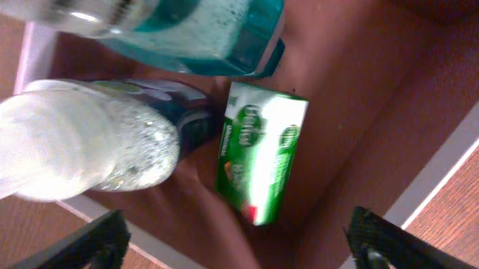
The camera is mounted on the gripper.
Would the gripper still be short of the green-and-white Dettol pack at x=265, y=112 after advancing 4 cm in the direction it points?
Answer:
yes
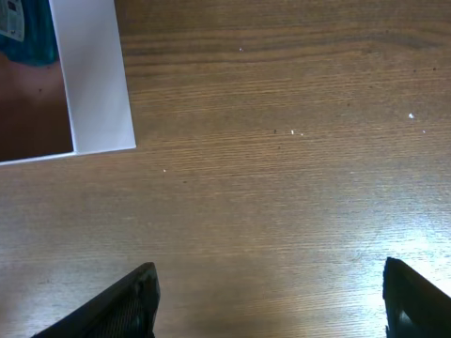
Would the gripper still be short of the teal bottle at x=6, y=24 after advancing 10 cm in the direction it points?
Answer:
yes
